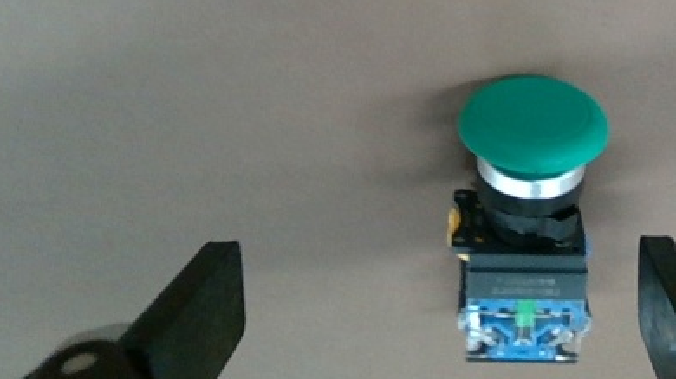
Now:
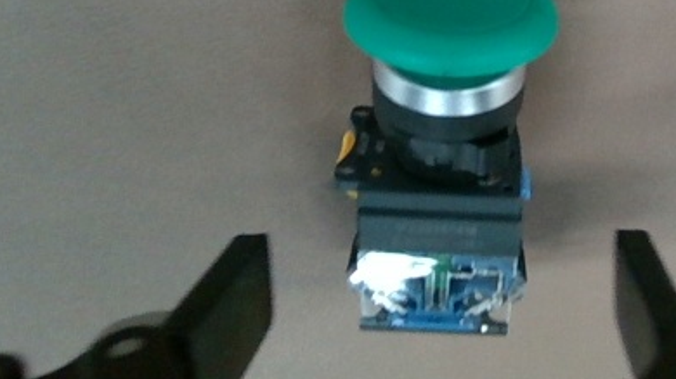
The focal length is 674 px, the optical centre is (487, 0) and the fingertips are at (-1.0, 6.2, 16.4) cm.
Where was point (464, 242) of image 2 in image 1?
[545, 290]
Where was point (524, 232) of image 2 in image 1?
[589, 281]
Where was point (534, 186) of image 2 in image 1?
[590, 247]
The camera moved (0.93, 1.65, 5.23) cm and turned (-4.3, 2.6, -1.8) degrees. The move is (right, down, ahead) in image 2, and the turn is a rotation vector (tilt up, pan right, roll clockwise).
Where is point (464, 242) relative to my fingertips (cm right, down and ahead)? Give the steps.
Match in image 1: (545, 290)
Lens distortion: small
Without the rotation = (545, 290) rotated by (4.3, -2.6, 1.8) degrees = (505, 232)
Parallax in x = 505 - 464 = 41 px
Pixels from centre = 505 - 487 = 18 px
Depth = (focal length * move right - pixels from centre * move ahead) / parallax = (674 * 0.93 - 18 * 5.23) / 41 = (626.82 - 94.14) / 41 = 532.68 / 41 = 13.0 cm
Right of the camera = (x - centre x) * depth / focal length = (464 - 487) * 13.0 / 674 = -0.4 cm
Down from the camera = (y - centre y) * depth / focal length = (242 - 0) * 13.0 / 674 = 4.7 cm
Offset = (right, down, depth) - fingertips = (-0.4, 4.7, 13.0) - (-1.0, 6.2, 16.4) = (0.6, -1.5, -3.4) cm
Between the fingers? no
